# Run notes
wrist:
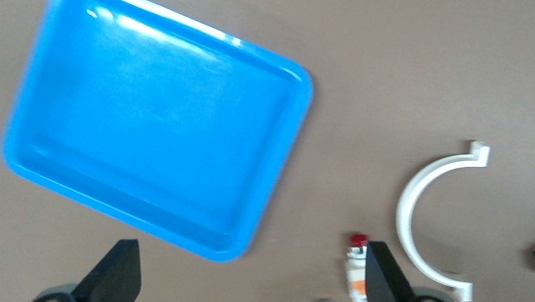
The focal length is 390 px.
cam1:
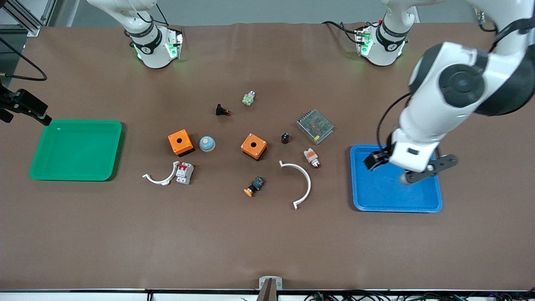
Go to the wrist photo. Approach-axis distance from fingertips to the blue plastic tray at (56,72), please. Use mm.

334 millimetres

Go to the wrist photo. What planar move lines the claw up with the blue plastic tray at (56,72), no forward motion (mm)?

left: 272 millimetres and up: 89 millimetres

